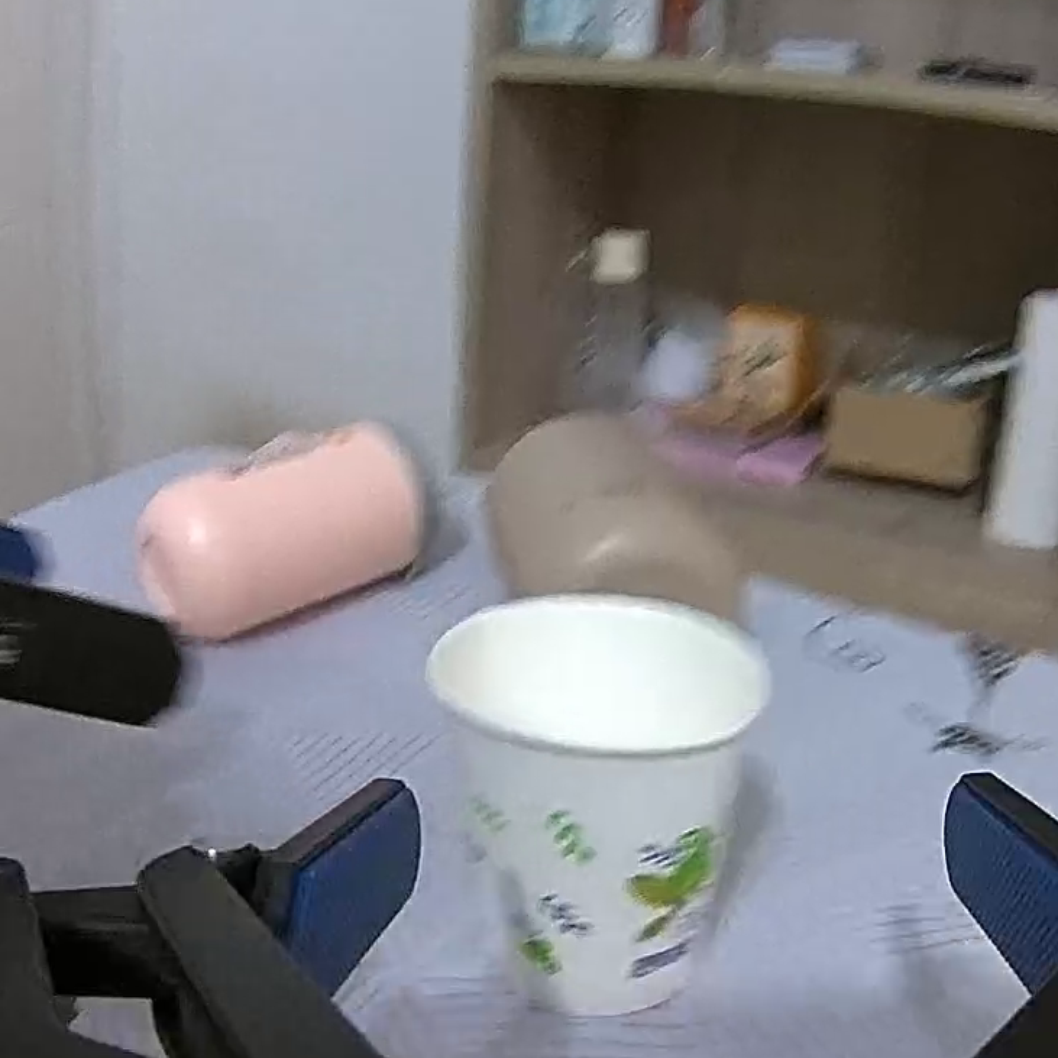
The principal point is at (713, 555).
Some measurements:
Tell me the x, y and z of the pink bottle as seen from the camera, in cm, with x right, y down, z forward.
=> (-13.1, -1.4, 38.0)
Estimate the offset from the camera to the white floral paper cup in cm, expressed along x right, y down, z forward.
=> (-1.6, 3.7, 25.2)
